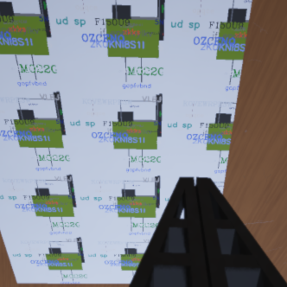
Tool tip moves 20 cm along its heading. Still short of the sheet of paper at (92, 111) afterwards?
no
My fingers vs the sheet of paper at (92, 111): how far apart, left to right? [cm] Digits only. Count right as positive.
-6.9
